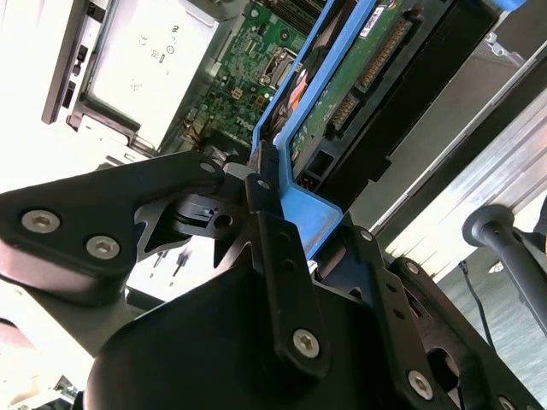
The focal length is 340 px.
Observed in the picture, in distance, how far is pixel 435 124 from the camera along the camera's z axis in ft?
1.225

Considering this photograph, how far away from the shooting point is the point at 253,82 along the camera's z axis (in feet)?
1.421

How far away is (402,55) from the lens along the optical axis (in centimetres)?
11.0

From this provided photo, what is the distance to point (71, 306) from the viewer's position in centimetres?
6.8

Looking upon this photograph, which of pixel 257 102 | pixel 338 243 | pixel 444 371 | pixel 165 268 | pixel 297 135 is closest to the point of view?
pixel 444 371

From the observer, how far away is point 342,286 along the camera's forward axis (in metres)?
0.116

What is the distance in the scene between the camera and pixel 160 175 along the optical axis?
9.8cm

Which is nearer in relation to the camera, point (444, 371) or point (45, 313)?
point (45, 313)

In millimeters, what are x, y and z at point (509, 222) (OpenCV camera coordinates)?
(385, 33, 544)

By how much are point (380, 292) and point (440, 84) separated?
7.0 cm

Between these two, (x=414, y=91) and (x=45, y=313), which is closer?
(x=45, y=313)

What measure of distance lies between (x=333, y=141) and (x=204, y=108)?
0.357 m

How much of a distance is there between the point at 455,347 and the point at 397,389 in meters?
0.041

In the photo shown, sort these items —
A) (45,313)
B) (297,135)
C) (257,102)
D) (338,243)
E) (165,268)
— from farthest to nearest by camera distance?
(165,268), (257,102), (297,135), (338,243), (45,313)

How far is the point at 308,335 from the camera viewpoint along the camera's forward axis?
0.068 metres

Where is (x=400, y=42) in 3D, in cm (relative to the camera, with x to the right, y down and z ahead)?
(4.1, -5.2, 10.9)

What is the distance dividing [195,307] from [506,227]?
61.1cm

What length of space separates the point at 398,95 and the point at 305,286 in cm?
7.5

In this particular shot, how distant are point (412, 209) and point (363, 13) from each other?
252mm

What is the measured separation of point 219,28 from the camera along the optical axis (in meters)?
0.291

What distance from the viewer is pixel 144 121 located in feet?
1.043

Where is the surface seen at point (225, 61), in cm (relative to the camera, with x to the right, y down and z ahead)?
(-5.9, -17.7, 42.3)

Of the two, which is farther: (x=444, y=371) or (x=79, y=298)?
(x=444, y=371)
